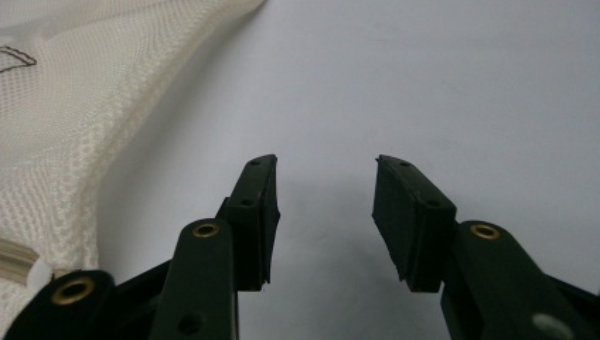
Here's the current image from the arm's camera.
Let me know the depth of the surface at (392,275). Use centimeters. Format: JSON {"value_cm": 11.8}
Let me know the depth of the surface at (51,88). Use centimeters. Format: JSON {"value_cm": 22.3}
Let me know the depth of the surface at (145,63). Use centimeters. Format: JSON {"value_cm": 18.0}
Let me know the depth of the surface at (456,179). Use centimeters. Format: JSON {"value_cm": 13.6}
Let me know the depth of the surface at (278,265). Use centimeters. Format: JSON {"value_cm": 12.7}
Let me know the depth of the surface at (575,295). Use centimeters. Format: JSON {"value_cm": 6.0}
